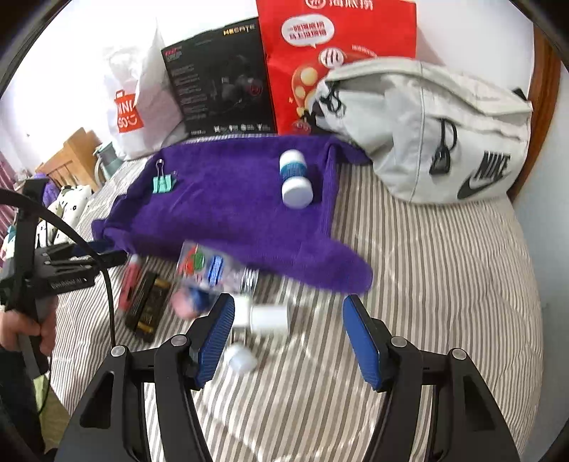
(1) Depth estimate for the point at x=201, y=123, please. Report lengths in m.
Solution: 0.390
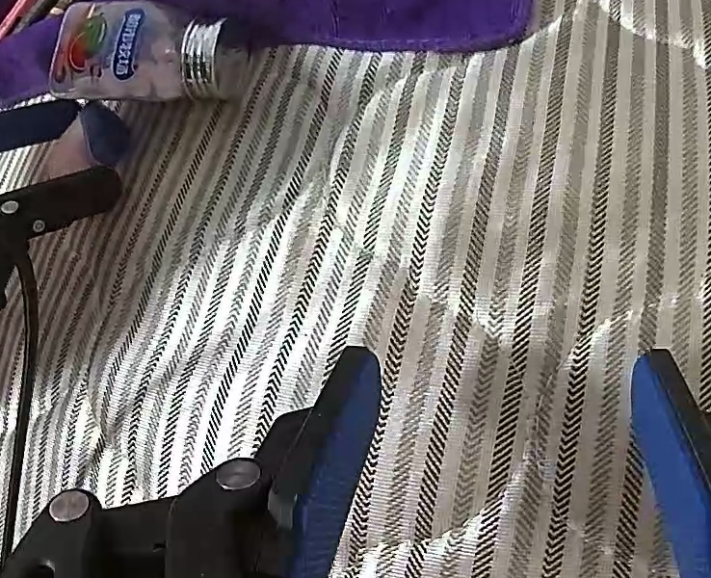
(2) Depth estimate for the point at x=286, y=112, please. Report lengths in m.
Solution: 0.203
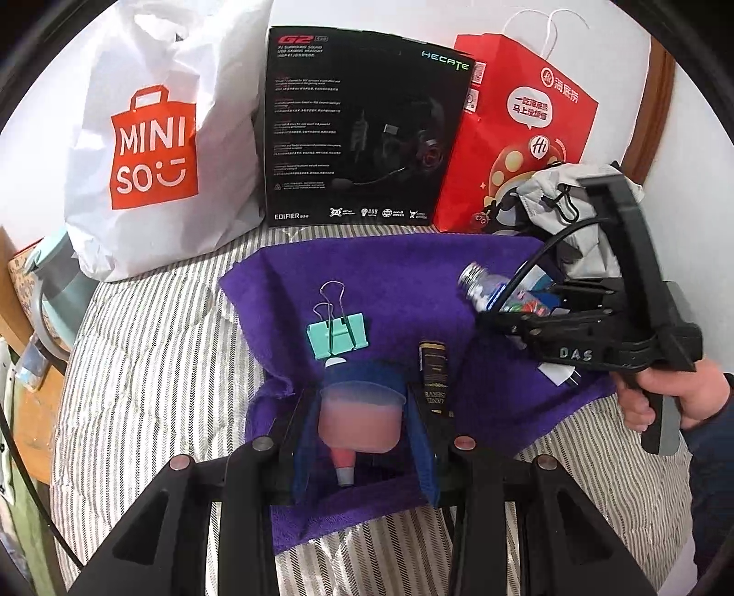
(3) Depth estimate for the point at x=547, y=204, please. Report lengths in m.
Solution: 0.261
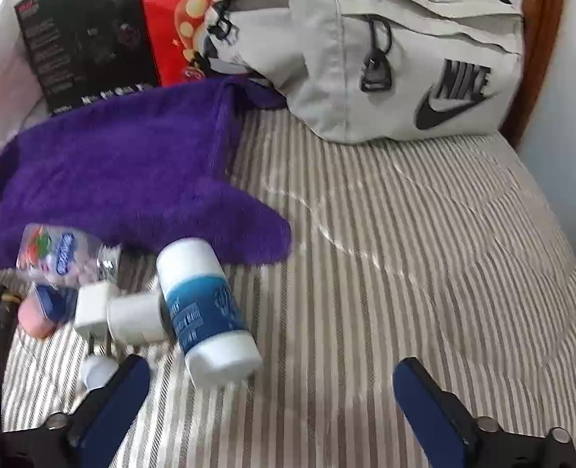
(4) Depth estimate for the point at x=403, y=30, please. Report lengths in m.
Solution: 0.200
